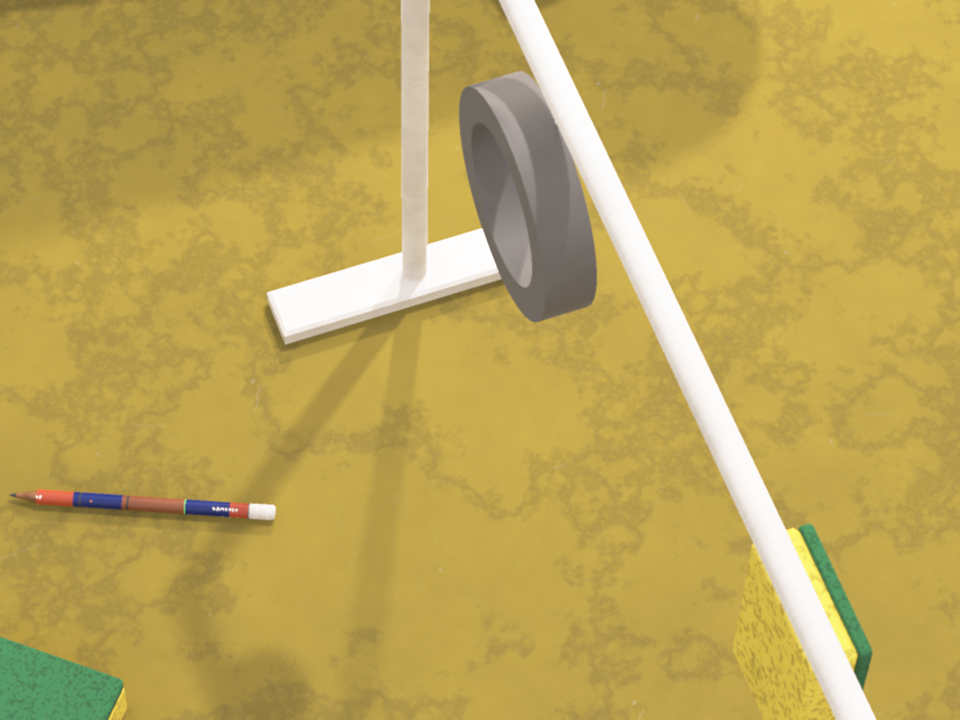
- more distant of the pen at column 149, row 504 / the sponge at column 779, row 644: The pen
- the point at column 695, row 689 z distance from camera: 1.76 meters
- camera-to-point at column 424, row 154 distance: 1.77 meters
